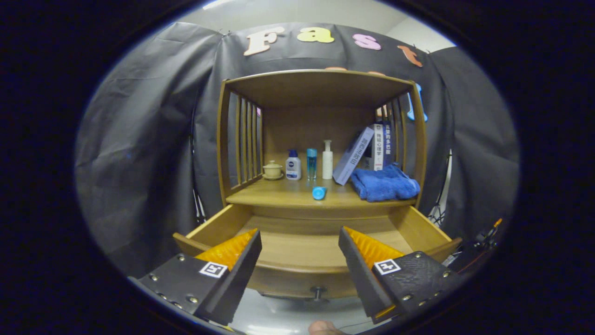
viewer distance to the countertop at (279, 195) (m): 0.424
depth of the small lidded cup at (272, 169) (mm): 613
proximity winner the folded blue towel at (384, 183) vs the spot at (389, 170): folded blue towel at (384, 183)
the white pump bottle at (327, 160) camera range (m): 0.623
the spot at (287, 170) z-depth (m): 0.624
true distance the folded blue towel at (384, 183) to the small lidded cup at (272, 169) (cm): 42.6
